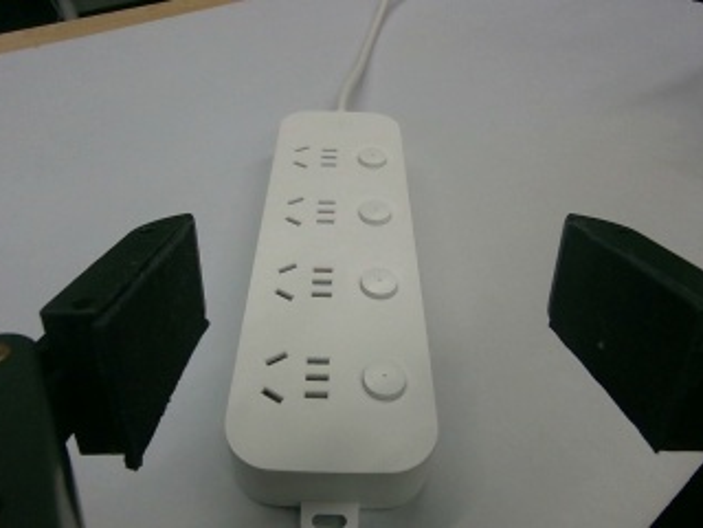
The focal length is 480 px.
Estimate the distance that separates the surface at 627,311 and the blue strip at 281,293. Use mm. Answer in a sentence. I don't see a blue strip.
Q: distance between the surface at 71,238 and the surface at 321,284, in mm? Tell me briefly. Somewhere around 146 millimeters.
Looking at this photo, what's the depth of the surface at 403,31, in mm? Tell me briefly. Roughly 443 millimeters.
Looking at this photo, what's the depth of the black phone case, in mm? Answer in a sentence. There isn't a black phone case in this view.
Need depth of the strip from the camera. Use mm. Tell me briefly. Around 179 millimeters.
